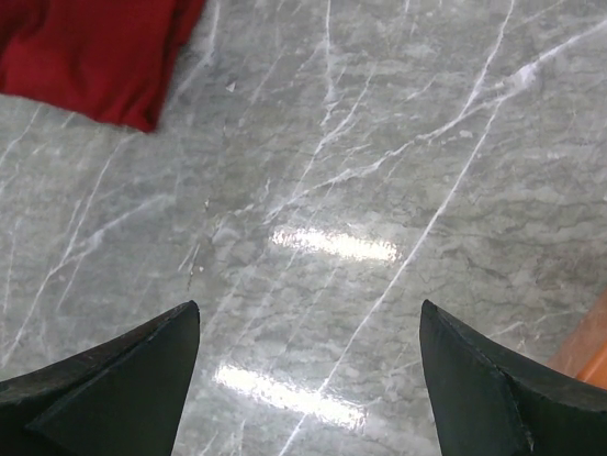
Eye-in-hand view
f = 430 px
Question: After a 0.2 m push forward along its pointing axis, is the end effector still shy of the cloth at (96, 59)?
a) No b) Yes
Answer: b

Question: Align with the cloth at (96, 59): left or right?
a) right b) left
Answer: b

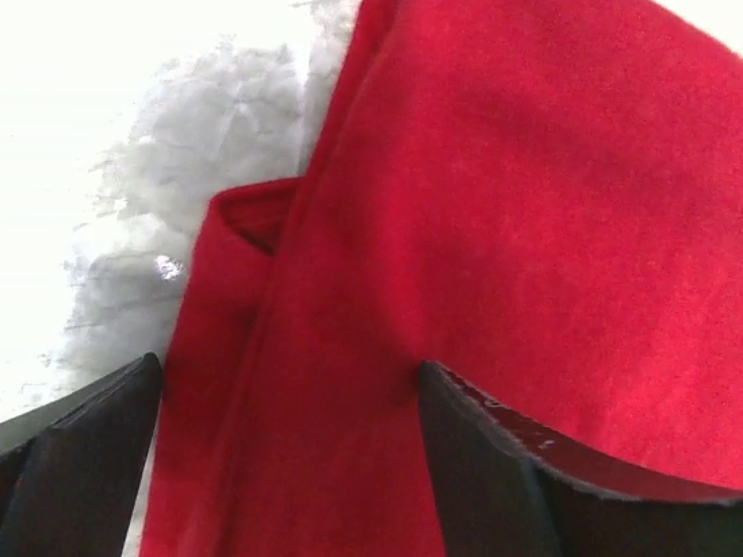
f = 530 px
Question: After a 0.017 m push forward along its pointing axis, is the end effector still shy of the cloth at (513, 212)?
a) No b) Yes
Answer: b

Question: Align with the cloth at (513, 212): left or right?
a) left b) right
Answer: b

